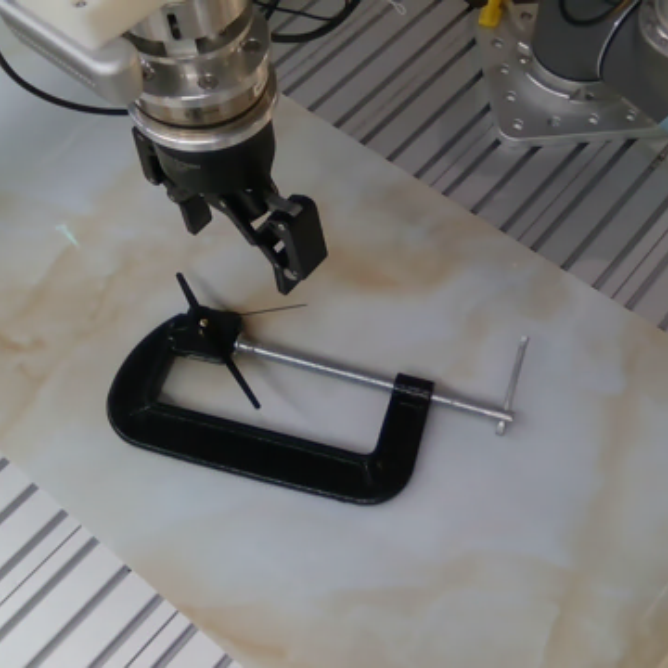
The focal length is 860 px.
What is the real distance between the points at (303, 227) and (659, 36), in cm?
47.7
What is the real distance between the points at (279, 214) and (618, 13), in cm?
53.3
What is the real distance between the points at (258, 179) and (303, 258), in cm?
6.1
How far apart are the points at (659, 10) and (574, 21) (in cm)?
12.3
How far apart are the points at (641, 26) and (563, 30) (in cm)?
10.8
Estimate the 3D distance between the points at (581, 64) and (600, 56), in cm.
4.5
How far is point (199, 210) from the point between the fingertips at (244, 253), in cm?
4.6
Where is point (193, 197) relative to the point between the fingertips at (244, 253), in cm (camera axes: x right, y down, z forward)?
-3.4, -4.0, -1.6
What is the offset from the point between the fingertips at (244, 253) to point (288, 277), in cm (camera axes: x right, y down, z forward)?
3.9, 2.1, -3.8
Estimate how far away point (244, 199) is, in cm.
55.3
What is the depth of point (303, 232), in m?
0.56
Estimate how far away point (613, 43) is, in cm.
90.1
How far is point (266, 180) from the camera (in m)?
0.55
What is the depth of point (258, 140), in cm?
51.8
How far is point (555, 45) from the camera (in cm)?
96.6
